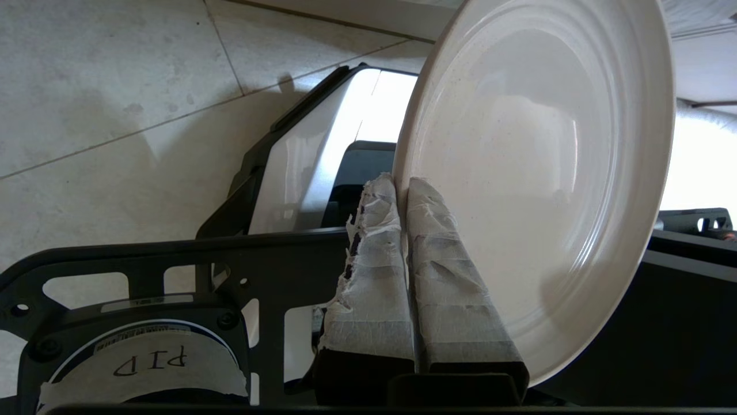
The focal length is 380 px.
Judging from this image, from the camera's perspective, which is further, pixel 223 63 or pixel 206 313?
pixel 223 63

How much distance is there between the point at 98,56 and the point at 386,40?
455 millimetres

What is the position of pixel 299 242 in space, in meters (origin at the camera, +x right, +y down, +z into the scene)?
(-0.043, 0.018, 0.232)

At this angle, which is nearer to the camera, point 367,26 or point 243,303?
point 243,303

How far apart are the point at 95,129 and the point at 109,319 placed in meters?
0.473

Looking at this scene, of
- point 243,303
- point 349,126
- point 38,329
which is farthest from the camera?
point 349,126

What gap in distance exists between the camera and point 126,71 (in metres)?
0.528

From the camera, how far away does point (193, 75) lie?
0.567 m

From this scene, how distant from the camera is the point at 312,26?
2.061ft

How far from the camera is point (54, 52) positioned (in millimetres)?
489

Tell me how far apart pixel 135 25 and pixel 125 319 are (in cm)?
50.9

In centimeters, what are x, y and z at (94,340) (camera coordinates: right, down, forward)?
(-12.5, 5.8, 16.9)

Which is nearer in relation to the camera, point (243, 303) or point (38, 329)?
point (38, 329)

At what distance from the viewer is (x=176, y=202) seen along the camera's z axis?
1.958 ft

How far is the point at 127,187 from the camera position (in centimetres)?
56.0

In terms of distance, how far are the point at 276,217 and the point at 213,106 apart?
26.2cm

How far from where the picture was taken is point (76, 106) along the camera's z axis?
51.2 cm

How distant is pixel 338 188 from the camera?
0.487 m

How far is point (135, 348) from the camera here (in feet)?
0.540

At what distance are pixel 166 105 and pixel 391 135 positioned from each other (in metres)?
0.346

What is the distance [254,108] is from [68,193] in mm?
294

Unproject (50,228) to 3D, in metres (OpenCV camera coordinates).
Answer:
(-0.455, 0.023, 0.530)

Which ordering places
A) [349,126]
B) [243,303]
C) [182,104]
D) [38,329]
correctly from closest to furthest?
[38,329] < [243,303] < [349,126] < [182,104]
